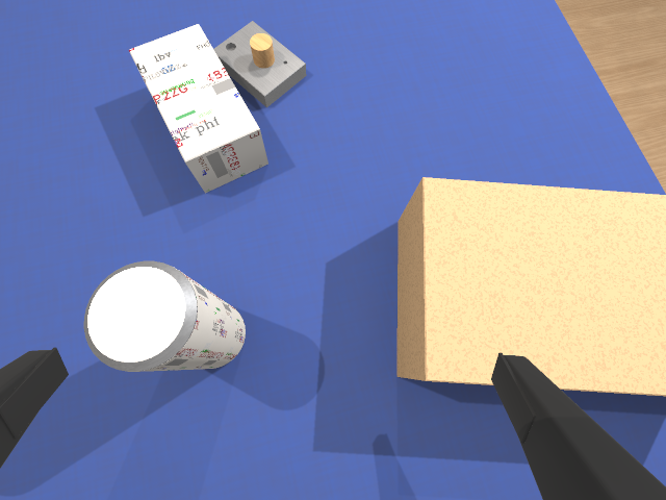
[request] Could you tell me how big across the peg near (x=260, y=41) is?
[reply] 0.8 inches
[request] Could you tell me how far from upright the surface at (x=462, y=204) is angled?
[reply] 90°
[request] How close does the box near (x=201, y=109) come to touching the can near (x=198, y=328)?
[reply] 4.0 inches
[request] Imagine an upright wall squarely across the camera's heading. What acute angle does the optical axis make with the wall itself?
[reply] 17°
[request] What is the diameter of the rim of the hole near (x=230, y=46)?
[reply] 0.4 inches
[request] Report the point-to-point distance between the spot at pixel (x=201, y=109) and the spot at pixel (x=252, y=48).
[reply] 3.6 inches
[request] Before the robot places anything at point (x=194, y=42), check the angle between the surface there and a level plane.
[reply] 0°
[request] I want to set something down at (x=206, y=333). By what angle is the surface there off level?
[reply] 90°
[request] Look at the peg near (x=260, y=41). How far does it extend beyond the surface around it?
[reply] 0.8 inches
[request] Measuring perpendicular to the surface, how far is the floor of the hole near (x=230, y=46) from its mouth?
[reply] 0.2 inches
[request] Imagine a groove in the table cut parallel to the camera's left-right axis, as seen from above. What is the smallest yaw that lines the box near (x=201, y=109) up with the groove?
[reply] 61°
